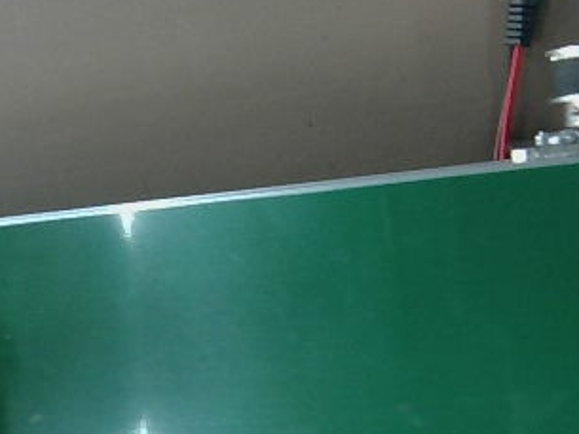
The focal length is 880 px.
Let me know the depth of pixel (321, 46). Close to 0.293 m.
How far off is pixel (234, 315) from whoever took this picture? Pixel (234, 315) sits about 0.234 m away.
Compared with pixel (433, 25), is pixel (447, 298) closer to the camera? Yes.
